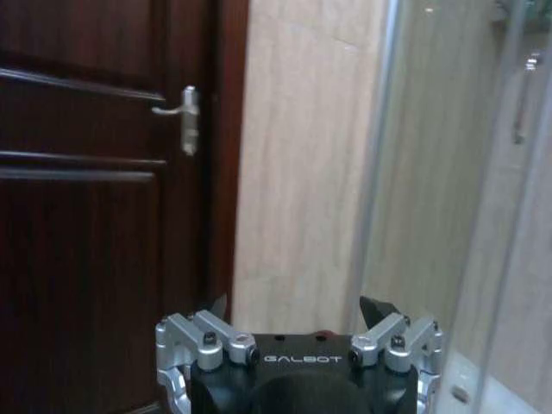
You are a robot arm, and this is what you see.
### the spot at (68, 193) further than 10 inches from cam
Yes

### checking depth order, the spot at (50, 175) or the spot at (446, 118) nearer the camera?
The spot at (50, 175)

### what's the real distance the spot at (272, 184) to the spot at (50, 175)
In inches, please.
22.9 inches

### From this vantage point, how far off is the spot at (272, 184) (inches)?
34.7 inches

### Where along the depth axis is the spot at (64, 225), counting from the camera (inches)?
28.7 inches

